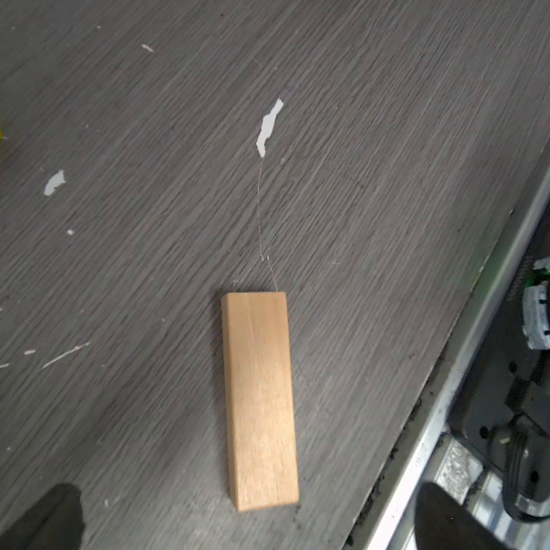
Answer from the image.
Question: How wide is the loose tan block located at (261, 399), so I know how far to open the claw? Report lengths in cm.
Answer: 3.2 cm

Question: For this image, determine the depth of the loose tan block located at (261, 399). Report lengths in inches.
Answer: 7.0 in

